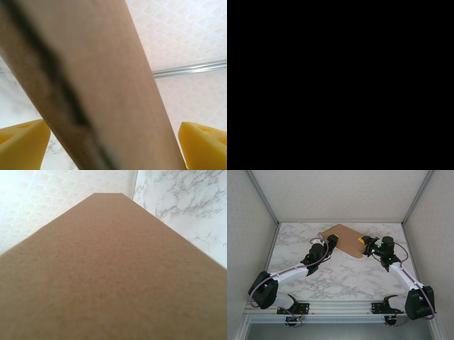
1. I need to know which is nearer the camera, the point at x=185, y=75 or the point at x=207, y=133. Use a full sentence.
Checking the point at x=185, y=75 against the point at x=207, y=133, the one with less depth is the point at x=207, y=133.
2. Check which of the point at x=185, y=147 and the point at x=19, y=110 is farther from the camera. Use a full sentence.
For the point at x=185, y=147 versus the point at x=19, y=110, the deeper object is the point at x=19, y=110.
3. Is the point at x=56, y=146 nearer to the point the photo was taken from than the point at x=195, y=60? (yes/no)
yes
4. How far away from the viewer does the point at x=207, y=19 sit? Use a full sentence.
The estimated depth of the point at x=207, y=19 from the camera is 48.2 cm.
